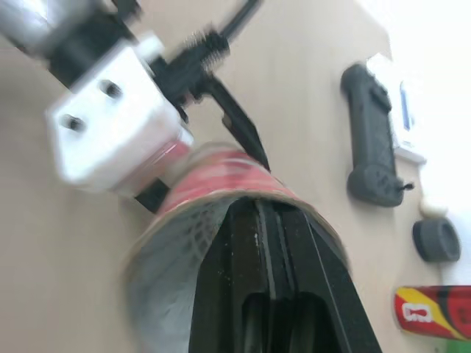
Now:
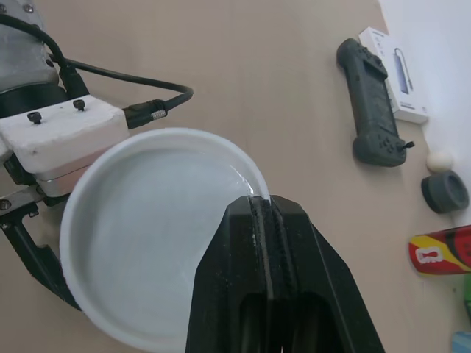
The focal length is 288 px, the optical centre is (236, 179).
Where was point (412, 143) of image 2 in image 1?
[411, 185]
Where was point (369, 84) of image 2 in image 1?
[373, 115]
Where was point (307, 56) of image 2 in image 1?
[311, 76]
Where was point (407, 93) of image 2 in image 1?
[408, 129]
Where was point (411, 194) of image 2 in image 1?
[401, 239]
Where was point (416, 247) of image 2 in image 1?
[404, 301]
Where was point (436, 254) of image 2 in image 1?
[424, 313]
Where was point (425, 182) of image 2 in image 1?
[417, 227]
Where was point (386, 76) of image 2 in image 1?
[390, 109]
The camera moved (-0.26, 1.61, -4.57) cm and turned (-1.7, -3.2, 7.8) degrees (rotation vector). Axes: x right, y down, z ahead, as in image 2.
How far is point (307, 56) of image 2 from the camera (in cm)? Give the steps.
In image 1: (311, 76)
Lens distortion: small
Without the rotation = (311, 76) rotated by (1.7, 3.2, -7.8) degrees = (314, 54)
Parallax in x = 314 − 307 = 7 px, too small to triangulate
Depth ≈ 43.6 cm
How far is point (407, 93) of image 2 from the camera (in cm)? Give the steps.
In image 1: (408, 129)
Lens distortion: small
Without the rotation = (408, 129) rotated by (1.7, 3.2, -7.8) degrees = (422, 93)
Parallax in x = 422 − 407 = 15 px
Pixels from centre = 422 − 236 = 186 px
Depth = (focal length × move right − pixels from centre × move ahead) ÷ parallax = (288 × (-0.26) − 186 × (-4.57)) ÷ 15 = (-74.88 − (-850.02)) ÷ 15 = 775.14 ÷ 15 = 51.7 cm
